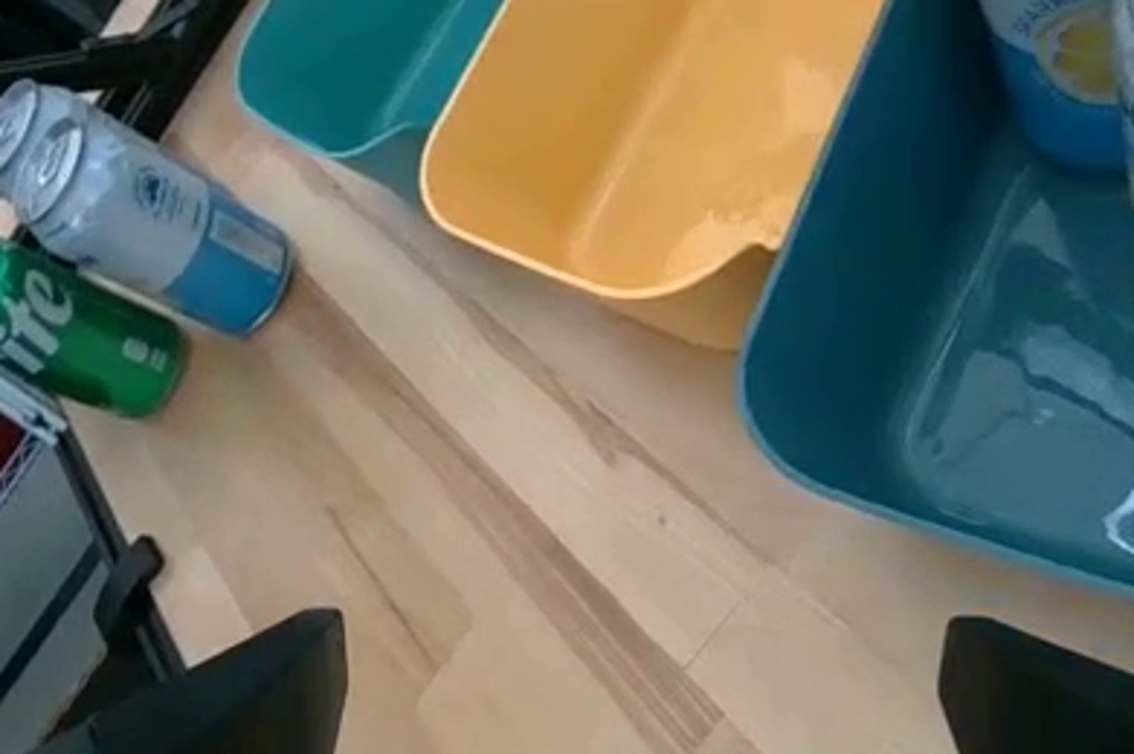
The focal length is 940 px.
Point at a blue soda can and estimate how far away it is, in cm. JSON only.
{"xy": [131, 216], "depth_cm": 42.7}
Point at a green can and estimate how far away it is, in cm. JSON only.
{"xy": [10, 311], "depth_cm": 45.5}
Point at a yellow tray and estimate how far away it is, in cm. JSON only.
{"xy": [627, 137], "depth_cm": 38.5}
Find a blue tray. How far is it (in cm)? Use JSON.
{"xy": [975, 395], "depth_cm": 28.1}
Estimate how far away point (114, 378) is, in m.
0.507
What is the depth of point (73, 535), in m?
2.084
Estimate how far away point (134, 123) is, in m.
0.628
